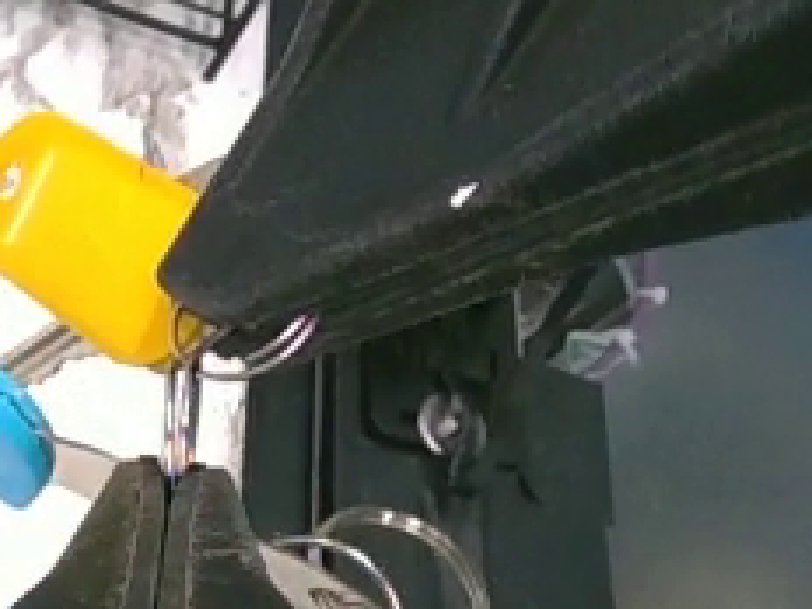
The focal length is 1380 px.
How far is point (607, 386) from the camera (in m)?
0.590
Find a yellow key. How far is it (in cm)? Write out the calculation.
Position in the image: (78, 222)
Edge pixels: (49, 311), (135, 159)
Size in the image = sqrt((135 - 49)^2 + (311 - 159)^2) = 175 px
Real size: about 2.1 cm
Distance from the camera = focal length * real size / size in the image = 1380 * 2.1 / 175 = 16.6 cm
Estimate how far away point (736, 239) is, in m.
0.673
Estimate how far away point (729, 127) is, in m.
0.124
